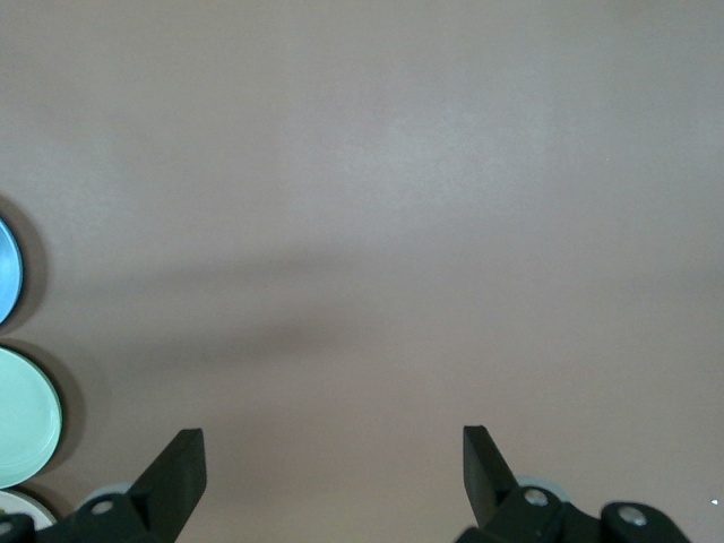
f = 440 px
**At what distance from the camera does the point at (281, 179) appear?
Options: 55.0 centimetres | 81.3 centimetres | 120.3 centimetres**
55.0 centimetres

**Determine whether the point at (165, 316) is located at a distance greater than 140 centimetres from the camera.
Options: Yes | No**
No

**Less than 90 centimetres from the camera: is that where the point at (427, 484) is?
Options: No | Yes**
Yes

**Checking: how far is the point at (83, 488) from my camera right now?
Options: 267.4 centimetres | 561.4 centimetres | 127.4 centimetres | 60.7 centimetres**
60.7 centimetres

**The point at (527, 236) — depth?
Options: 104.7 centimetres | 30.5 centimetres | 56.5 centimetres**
56.5 centimetres

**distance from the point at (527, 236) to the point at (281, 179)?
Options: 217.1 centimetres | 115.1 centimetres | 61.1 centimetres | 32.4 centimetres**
32.4 centimetres

